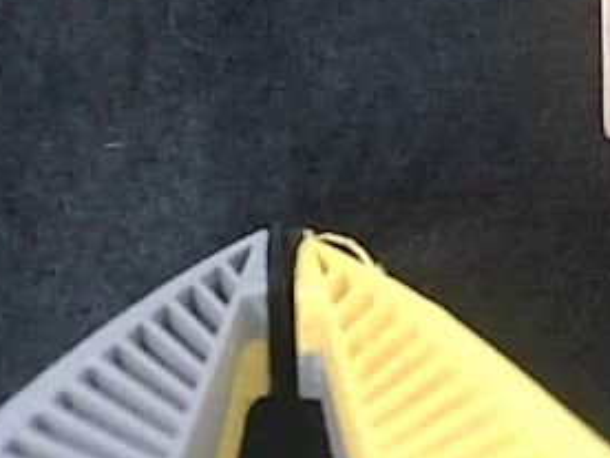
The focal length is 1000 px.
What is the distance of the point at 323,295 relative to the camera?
0.369ft

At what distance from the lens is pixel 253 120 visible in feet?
0.419

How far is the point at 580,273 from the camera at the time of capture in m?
0.127

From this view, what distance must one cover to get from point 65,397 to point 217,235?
3.6 cm

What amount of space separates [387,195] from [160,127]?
3.0 centimetres

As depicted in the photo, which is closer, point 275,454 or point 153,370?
point 153,370

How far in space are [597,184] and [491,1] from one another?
2.7 centimetres

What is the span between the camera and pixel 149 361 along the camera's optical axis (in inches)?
4.00

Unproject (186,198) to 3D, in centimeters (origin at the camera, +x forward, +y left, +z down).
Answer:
(13.0, 1.5, -0.4)

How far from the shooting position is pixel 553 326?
128 millimetres

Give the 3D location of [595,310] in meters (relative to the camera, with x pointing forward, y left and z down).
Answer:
(0.128, -0.036, 0.010)

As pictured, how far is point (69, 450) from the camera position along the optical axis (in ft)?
0.297

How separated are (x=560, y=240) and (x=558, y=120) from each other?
0.049 ft

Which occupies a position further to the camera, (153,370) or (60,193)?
(60,193)

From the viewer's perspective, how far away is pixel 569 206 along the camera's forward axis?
12.7 cm

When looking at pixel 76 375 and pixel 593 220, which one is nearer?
pixel 76 375

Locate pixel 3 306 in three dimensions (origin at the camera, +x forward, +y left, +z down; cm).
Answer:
(13.2, 3.8, 1.0)

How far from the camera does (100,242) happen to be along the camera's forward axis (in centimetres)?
13.1

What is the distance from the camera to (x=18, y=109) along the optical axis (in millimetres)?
130

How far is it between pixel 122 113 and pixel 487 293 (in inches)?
2.03

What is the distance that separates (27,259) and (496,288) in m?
0.060
